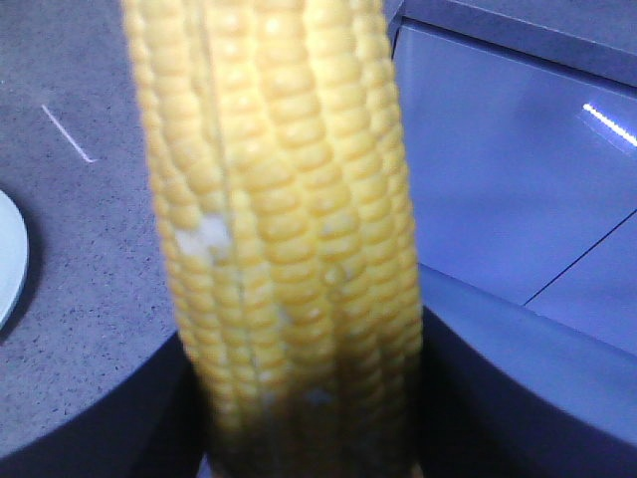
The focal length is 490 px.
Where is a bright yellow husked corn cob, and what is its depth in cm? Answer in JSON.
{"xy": [271, 114], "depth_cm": 7.4}
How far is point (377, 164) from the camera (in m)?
0.081
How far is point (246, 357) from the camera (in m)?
0.084
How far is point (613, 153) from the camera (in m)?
0.666
